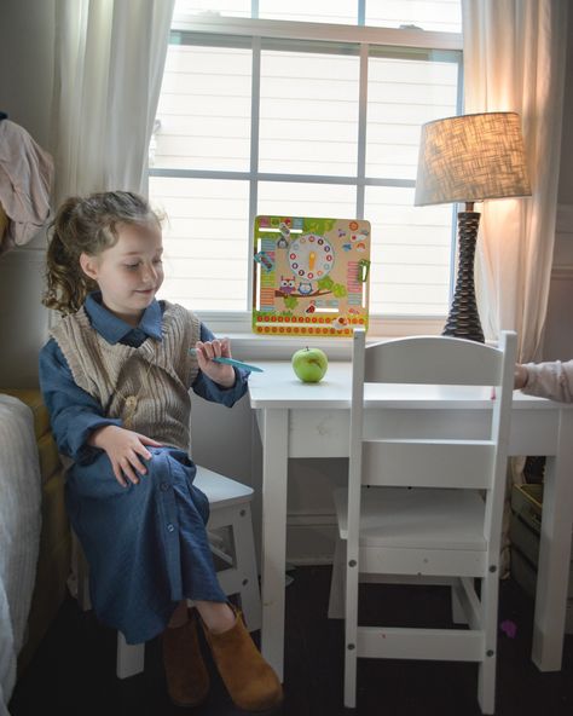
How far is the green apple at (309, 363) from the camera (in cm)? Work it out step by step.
Edges: (291, 365), (328, 365)
Real size ≈ 8.6 cm
Apparent size = 328 - 291 = 37 px
Focal length ≈ 680 px
Distance = focal length · real size / apparent size = 680 · 8.6 / 37 = 158.1 cm
